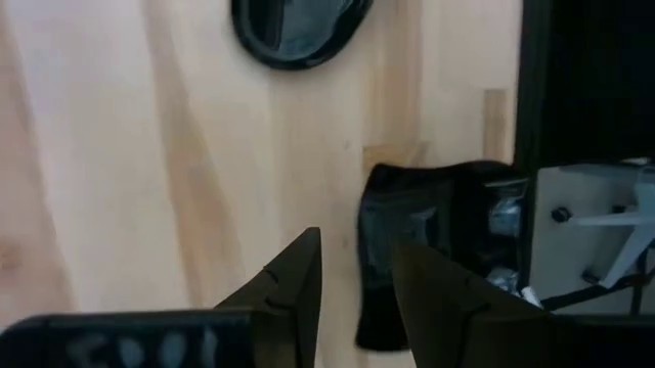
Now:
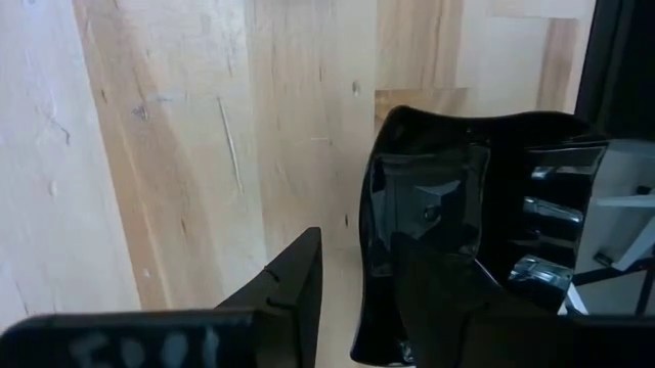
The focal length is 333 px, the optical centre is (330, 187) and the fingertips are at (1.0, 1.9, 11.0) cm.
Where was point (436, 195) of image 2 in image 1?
[420, 218]
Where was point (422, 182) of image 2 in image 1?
[404, 211]
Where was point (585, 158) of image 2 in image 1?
[517, 190]
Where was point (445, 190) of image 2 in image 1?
[426, 215]
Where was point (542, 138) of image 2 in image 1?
[488, 176]
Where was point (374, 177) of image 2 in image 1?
[365, 212]
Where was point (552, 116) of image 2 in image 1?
[489, 163]
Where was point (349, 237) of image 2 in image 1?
[347, 257]
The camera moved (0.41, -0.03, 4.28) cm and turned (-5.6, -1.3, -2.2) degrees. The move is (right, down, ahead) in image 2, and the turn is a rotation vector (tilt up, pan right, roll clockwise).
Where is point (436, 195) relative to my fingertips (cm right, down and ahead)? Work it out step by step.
In image 1: (420, 218)
Lens distortion: small
Without the rotation = (420, 218) rotated by (5.6, 1.3, 2.2) degrees = (427, 189)
Disparity in x = 427 - 436 = -9 px, too small to triangulate
Depth ~ 10.4 cm
Right of the camera = (x - centre x) * depth / focal length = (436 - 330) * 10.4 / 333 = 3.3 cm
Down from the camera = (y - centre y) * depth / focal length = (195 - 187) * 10.4 / 333 = 0.2 cm
From the fingertips = (right, down, depth) - fingertips = (3.3, 0.2, 10.4) - (1.0, 1.9, 11.0) = (2.3, -1.7, -0.6) cm
Would closing now pinch that exact spot? maybe
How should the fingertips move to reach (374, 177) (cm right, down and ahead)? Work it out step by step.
In image 1: (365, 212)
Lens distortion: small
Without the rotation = (365, 212) rotated by (5.6, 1.3, 2.2) degrees = (372, 181)
Disparity in y = 181 - 177 = 4 px, too small to triangulate
Depth ~ 10.2 cm
Right of the camera = (x - centre x) * depth / focal length = (374 - 330) * 10.2 / 333 = 1.3 cm
Down from the camera = (y - centre y) * depth / focal length = (177 - 187) * 10.2 / 333 = -0.3 cm
From the fingertips = (right, down, depth) - fingertips = (1.3, -0.3, 10.2) - (1.0, 1.9, 11.0) = (0.3, -2.2, -0.8) cm
Would closing now pinch that exact spot? no
